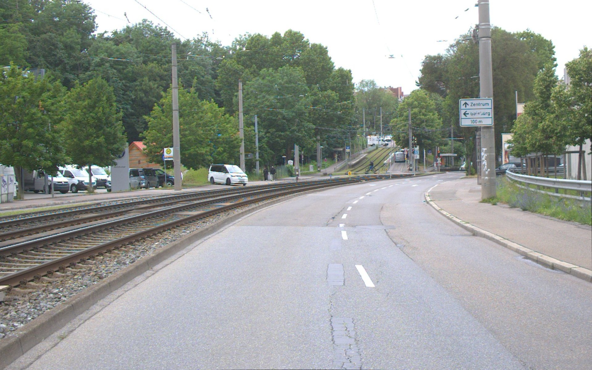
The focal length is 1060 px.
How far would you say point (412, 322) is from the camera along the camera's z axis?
1037cm

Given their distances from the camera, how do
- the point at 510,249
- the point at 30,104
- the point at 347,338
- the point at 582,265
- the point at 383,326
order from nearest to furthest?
the point at 347,338
the point at 383,326
the point at 582,265
the point at 510,249
the point at 30,104

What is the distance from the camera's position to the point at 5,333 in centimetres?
889

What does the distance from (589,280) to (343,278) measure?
11.0 feet

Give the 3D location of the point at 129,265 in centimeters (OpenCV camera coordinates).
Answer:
(-242, 123, 1558)

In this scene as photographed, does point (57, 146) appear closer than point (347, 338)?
No

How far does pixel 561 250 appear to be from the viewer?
18.7m

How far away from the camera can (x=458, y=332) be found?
10.0m

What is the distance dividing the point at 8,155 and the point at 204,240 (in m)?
41.5

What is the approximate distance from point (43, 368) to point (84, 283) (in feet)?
17.9

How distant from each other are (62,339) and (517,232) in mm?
16187

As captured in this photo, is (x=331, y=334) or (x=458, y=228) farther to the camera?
(x=458, y=228)

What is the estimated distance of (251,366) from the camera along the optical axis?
798 cm

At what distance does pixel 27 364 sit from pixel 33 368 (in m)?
0.05

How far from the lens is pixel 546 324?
1056 cm

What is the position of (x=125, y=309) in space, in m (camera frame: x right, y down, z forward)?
(-1.75, 1.33, 11.03)

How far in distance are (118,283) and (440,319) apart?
4028mm

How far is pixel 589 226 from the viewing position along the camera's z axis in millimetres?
24243

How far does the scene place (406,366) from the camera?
26.7ft

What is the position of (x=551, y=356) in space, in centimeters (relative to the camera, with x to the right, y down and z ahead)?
(212, 144, 872)

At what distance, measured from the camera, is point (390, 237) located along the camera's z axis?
951 inches

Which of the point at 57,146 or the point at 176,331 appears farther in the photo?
the point at 57,146

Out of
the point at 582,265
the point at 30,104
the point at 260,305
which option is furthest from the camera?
the point at 30,104
